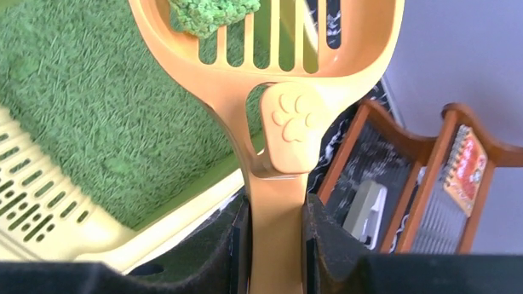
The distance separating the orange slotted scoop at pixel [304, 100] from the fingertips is 5.1 cm.
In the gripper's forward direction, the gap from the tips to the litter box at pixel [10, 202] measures 7.3 cm.
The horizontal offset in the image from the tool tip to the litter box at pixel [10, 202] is 21.0 cm left.
